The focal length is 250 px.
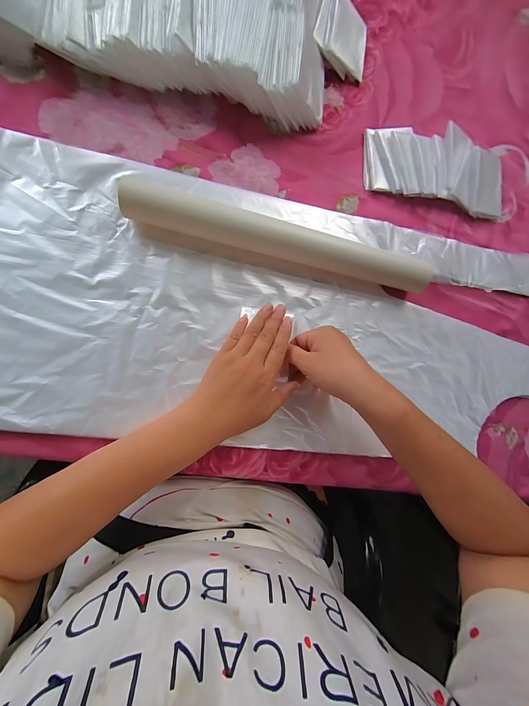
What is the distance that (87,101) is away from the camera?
28.3 cm

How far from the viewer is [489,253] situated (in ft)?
1.184

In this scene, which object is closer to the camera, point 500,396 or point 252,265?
point 252,265

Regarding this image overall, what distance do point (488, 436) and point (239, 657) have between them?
39.8 centimetres

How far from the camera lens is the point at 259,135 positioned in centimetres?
31.7

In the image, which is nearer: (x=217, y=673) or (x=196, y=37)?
(x=217, y=673)

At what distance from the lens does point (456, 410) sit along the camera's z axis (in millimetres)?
350

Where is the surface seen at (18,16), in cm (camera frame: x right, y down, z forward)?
(-23.8, -32.6, 24.4)

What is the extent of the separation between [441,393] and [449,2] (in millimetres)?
567

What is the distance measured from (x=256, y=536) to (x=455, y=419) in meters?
0.303

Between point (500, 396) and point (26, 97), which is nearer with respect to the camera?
point (26, 97)

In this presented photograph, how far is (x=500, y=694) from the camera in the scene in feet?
0.540

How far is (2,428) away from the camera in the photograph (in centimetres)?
25.6

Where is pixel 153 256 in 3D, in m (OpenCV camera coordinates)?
(-0.125, -0.108, 0.282)

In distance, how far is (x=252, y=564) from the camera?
212mm

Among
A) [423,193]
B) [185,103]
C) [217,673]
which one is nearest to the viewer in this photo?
[217,673]

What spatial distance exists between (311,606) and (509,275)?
472mm

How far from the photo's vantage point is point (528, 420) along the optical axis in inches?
14.83

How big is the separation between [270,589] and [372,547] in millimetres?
302

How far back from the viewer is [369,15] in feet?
1.119

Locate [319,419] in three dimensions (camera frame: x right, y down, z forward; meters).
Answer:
(0.068, 0.082, 0.313)

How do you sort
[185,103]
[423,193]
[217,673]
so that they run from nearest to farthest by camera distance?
1. [217,673]
2. [185,103]
3. [423,193]

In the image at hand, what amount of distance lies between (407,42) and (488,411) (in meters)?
0.535
